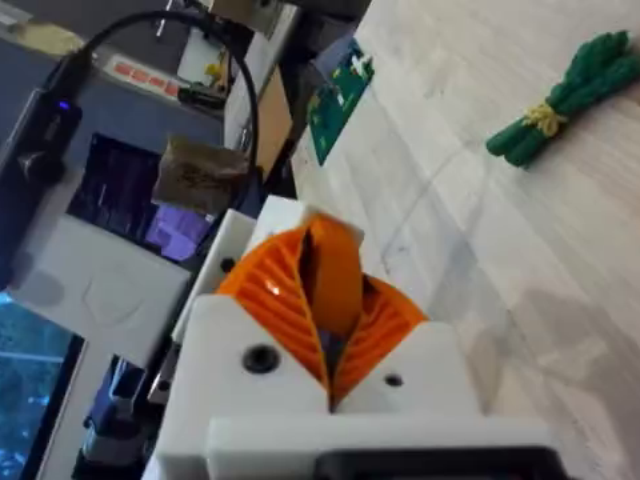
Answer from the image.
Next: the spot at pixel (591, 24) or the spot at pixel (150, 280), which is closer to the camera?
spot at pixel (150, 280)
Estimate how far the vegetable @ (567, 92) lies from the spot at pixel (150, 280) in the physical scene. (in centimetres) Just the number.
27.3
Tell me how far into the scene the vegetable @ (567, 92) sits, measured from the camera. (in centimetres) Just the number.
29.9
